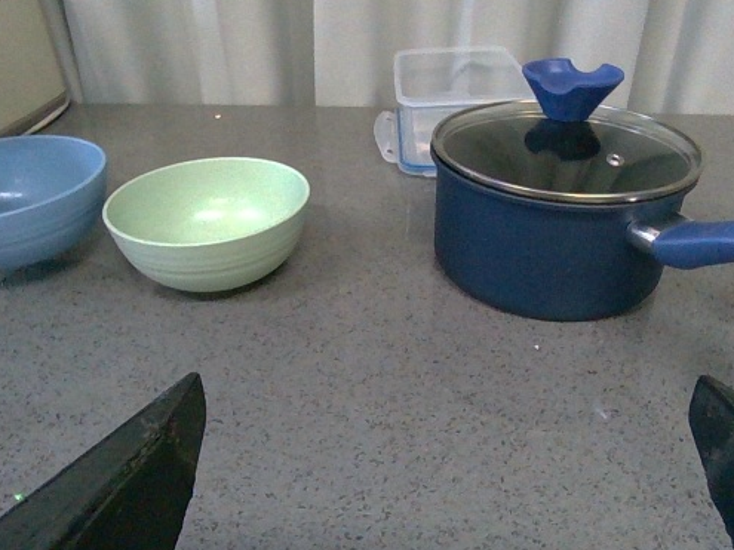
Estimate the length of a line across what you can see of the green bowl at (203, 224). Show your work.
True size ≈ 12.3 cm
Opposite edges: (106, 224), (303, 224)
Size in the image = 303 - 106 = 197 px
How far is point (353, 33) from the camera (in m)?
0.700
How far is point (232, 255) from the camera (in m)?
0.351
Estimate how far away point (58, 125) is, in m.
0.707
